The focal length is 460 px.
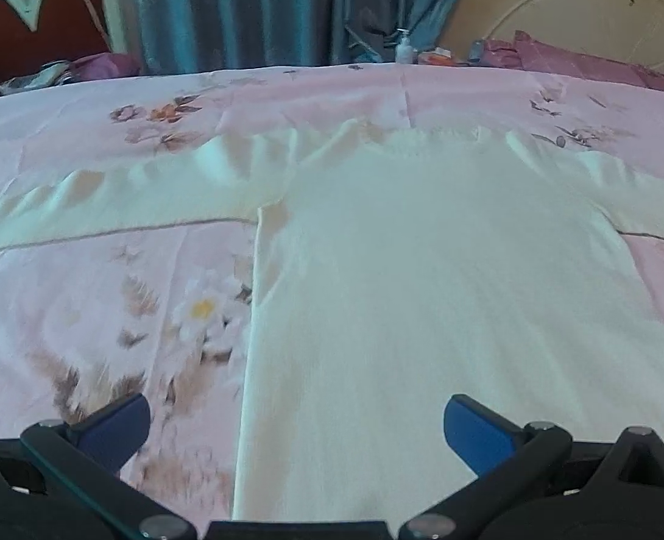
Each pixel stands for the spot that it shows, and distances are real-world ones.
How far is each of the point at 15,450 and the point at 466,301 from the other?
1.052ft

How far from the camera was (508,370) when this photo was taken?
11.75 inches

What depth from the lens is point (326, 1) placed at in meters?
1.479

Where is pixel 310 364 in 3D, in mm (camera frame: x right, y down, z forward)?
(-14, 64, 303)

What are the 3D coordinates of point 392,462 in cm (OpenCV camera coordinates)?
(3.8, 11.4, 25.3)

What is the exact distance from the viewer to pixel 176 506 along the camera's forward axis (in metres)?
0.228

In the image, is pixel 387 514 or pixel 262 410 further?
pixel 262 410

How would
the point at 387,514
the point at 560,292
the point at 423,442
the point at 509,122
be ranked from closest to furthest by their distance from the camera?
the point at 387,514
the point at 423,442
the point at 560,292
the point at 509,122

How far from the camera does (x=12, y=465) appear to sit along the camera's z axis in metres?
0.074

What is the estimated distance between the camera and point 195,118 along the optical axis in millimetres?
546

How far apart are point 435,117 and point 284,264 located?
0.333 m

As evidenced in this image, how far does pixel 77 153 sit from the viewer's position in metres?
0.492

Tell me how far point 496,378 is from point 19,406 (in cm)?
34.4

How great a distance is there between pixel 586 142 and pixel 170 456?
0.633m

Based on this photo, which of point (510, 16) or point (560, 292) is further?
point (510, 16)

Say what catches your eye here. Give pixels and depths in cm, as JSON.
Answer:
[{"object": "bed", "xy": [6, 334], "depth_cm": 30.7}, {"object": "sweater", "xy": [432, 303], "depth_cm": 34.3}]

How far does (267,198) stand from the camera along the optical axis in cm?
43.1

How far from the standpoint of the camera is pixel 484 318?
332 millimetres
